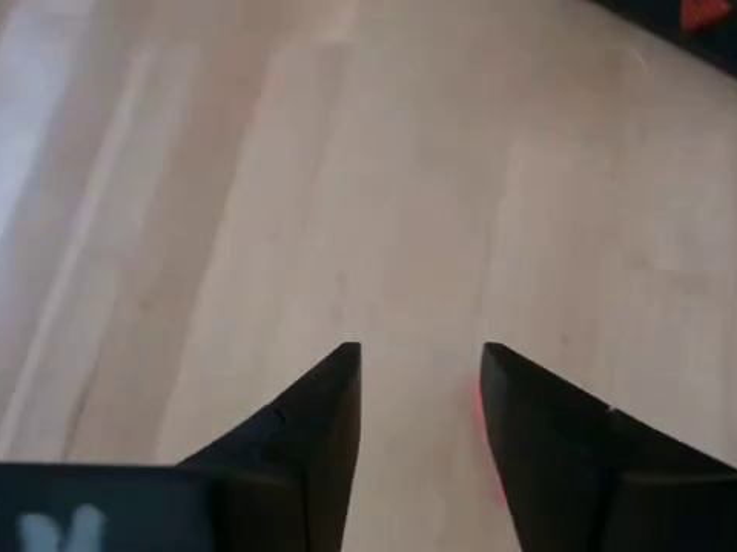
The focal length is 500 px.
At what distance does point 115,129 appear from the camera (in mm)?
303

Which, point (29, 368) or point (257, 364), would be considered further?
point (29, 368)

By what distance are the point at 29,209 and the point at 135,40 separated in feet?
0.42

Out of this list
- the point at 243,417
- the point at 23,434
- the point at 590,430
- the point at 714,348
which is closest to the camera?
the point at 590,430

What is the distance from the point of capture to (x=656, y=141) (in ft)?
0.76

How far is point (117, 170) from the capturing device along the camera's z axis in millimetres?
293

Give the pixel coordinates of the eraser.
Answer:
(478, 402)

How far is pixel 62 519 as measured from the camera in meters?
0.04

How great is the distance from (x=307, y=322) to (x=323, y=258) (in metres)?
0.03

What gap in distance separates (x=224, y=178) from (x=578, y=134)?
0.606 feet

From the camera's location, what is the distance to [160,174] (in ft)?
0.94

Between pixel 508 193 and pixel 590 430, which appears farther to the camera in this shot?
pixel 508 193

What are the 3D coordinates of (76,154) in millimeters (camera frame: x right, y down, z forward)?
(-181, -75, 304)

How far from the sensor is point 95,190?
0.29 meters

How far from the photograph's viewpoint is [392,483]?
0.21 m

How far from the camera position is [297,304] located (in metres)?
0.24

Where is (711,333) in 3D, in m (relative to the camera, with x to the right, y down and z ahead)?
(0.140, 0.024, 0.203)

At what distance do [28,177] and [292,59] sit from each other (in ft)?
0.60
